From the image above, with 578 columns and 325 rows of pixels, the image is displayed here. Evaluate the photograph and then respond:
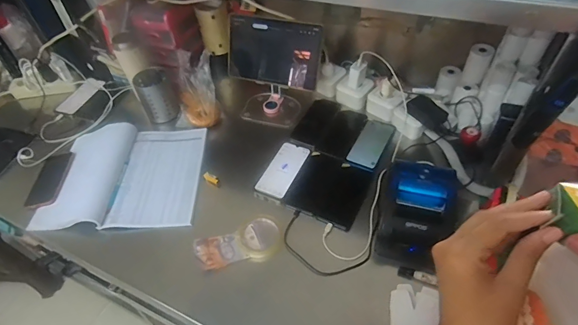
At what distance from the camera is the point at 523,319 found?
32.4 centimetres

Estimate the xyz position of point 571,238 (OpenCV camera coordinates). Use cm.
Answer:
(21.6, 5.8, 28.7)

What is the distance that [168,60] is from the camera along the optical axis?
1.020 meters

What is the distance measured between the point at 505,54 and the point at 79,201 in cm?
100.3

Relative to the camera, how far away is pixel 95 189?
2.655 ft

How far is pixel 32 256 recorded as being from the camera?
4.351 feet

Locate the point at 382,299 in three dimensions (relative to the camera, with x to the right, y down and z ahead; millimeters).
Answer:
(163, 242, 645)

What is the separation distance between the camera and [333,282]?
66.9cm

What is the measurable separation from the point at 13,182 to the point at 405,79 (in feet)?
3.511

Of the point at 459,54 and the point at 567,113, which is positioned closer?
the point at 567,113

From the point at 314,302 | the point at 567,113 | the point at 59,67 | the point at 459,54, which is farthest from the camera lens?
the point at 59,67

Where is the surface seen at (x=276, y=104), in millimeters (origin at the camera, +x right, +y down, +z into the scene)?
(-37, -164, 1003)

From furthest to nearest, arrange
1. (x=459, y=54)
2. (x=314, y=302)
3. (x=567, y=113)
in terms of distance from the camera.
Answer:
1. (x=459, y=54)
2. (x=567, y=113)
3. (x=314, y=302)

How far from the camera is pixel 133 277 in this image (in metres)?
0.770

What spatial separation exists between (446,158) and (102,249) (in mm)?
785

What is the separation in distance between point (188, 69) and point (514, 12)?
735 mm

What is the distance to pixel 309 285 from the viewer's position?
69.0cm

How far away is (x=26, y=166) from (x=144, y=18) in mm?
501

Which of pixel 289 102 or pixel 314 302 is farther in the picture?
pixel 289 102

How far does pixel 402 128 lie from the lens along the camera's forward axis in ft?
2.903

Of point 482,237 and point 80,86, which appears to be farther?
point 80,86

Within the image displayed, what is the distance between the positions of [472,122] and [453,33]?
0.724 feet

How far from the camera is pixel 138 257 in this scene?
76.6 cm
